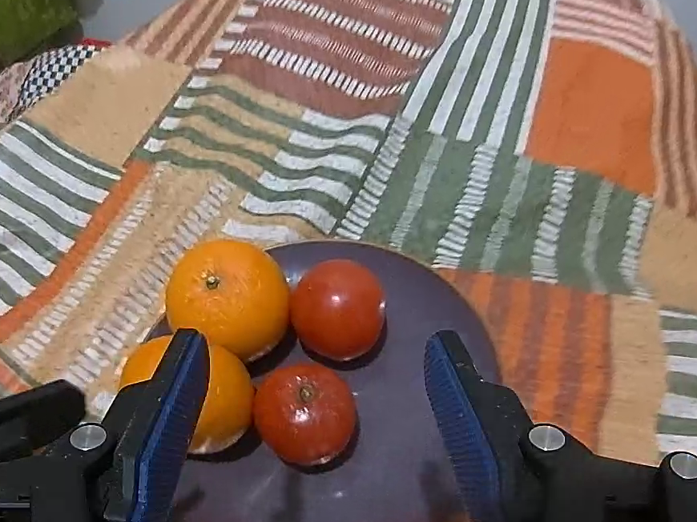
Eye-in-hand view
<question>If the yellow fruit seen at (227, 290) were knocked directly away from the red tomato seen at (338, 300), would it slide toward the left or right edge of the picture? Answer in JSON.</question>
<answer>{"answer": "left"}</answer>
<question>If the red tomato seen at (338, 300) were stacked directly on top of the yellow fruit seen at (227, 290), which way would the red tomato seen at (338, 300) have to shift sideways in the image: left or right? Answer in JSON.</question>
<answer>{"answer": "left"}</answer>
